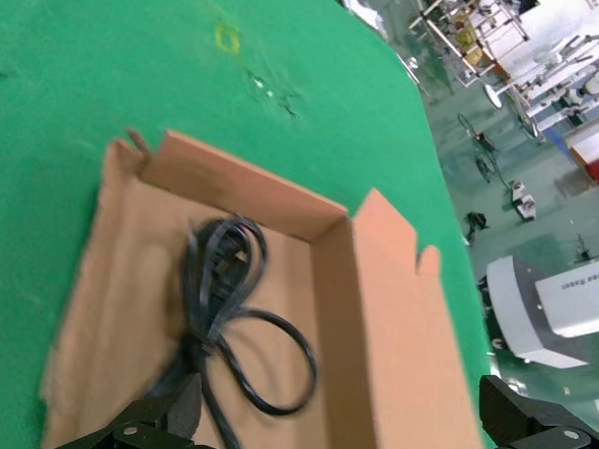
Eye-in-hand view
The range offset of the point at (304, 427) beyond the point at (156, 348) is 5 cm.
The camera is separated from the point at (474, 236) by 270 cm.
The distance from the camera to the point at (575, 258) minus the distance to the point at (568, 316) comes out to 202 cm.
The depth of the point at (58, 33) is 31 cm.
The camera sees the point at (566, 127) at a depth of 537 cm.
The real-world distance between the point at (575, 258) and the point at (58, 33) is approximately 481 cm.
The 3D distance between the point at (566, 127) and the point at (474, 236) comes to 394 cm.
